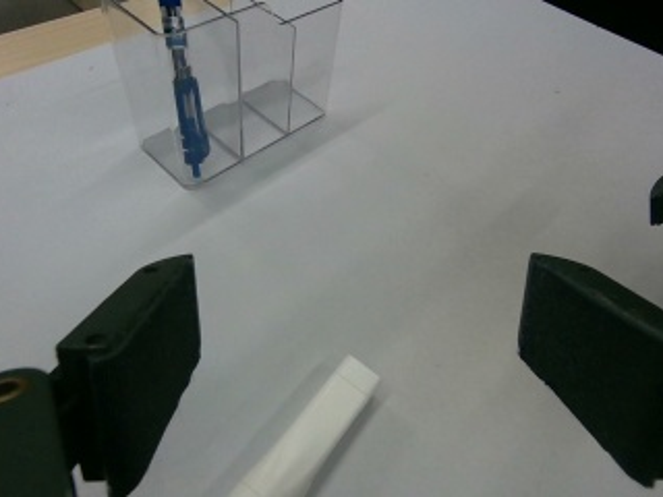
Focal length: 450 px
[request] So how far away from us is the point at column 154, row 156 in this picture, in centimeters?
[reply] 28.6
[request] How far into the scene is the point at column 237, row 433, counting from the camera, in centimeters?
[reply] 19.9
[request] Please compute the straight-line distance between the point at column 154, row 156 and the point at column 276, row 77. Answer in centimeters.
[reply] 9.3
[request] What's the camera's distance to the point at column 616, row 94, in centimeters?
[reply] 41.2
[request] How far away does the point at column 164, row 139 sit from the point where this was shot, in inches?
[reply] 10.2
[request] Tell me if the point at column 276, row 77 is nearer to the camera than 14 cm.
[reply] no
